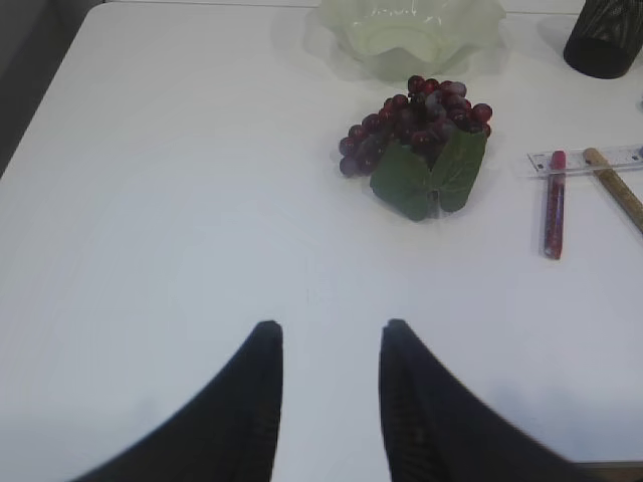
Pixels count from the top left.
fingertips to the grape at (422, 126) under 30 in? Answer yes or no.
yes
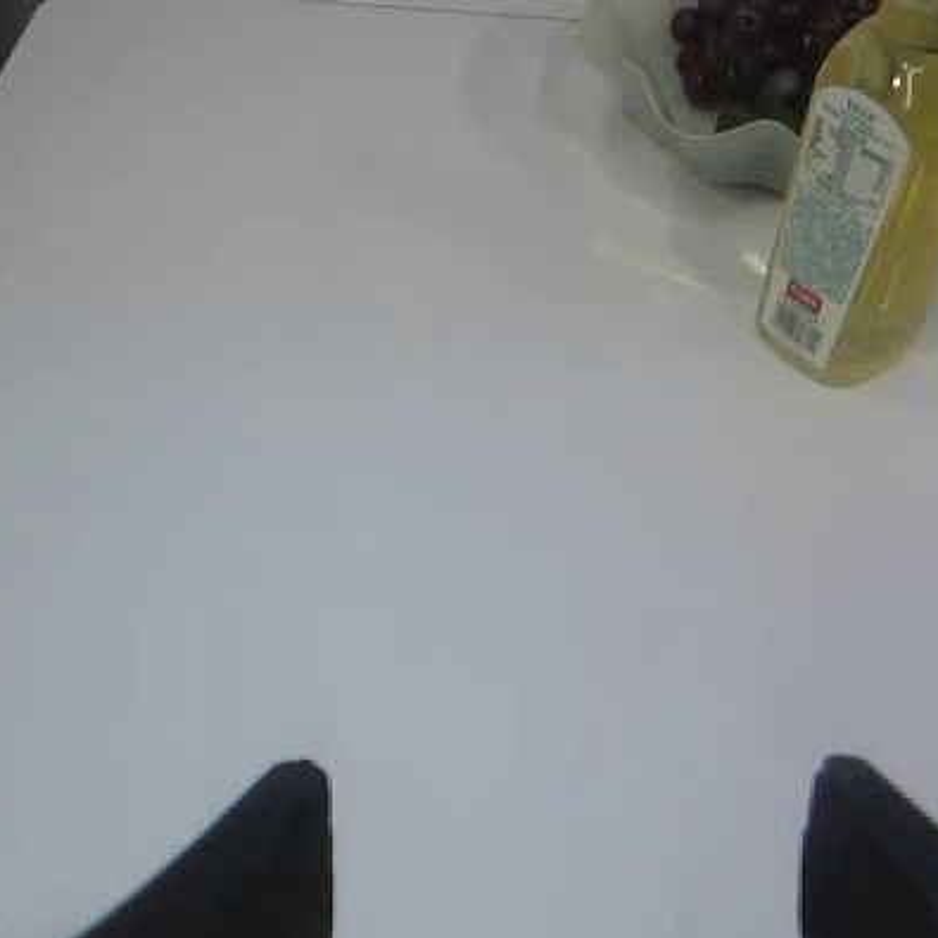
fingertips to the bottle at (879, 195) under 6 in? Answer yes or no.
no
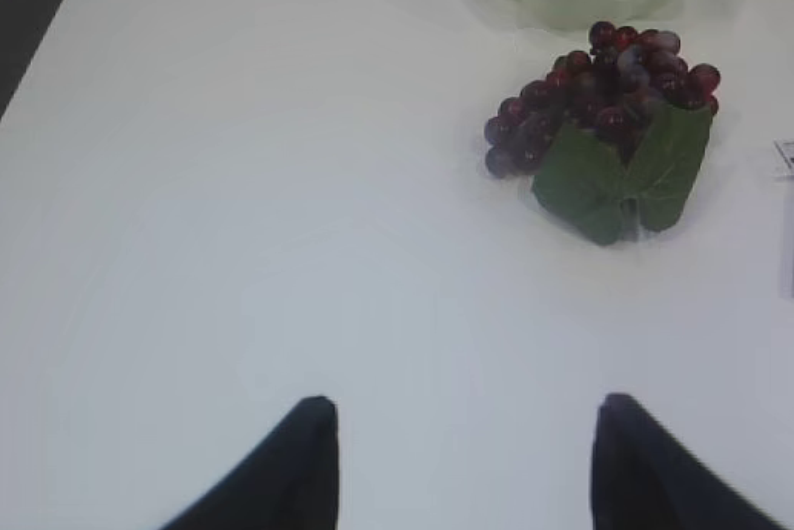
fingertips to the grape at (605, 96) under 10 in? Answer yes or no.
no
